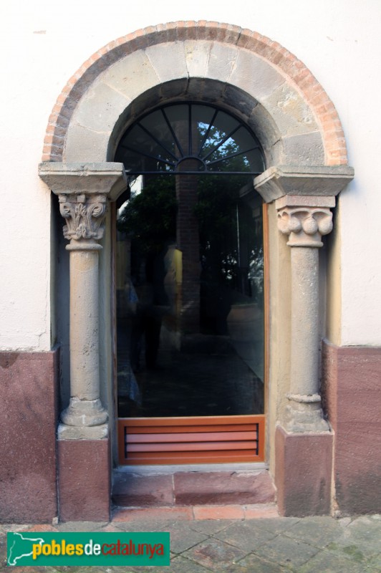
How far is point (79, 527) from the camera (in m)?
4.133
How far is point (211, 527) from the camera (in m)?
4.160
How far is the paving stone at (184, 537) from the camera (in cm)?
399.0
